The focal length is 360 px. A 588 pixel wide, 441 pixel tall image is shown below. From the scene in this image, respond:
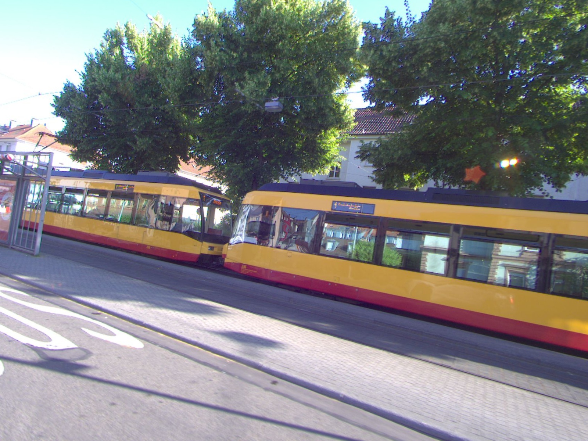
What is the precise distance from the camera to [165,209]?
1373 centimetres

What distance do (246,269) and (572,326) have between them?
8322mm

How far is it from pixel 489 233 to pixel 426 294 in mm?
3136

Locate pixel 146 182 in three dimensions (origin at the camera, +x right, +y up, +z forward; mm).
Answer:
(-6168, 1509, 14885)

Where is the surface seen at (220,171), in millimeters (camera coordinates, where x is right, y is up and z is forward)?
(-3784, 2417, 18528)

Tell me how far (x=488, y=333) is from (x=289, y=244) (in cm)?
577

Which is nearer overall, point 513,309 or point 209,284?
point 513,309

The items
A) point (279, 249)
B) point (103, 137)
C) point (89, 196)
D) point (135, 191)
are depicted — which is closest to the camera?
point (279, 249)

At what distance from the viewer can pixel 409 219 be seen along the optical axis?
9.55 metres

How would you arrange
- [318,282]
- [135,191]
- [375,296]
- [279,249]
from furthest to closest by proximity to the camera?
[135,191], [279,249], [318,282], [375,296]

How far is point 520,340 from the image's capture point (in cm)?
925

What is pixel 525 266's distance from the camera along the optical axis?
8290mm

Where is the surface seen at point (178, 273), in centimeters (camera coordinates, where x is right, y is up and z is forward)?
(-357, -159, 1099)

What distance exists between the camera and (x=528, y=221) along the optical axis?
8.43 metres

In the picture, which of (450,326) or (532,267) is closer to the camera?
(532,267)

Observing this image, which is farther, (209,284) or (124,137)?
(124,137)

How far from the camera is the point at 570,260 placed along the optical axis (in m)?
9.89

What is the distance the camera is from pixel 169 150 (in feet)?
75.8

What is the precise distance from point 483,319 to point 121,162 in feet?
72.7

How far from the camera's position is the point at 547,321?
7.95 m

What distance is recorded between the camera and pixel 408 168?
52.5 ft

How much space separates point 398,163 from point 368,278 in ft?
22.8

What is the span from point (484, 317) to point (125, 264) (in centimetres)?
1020
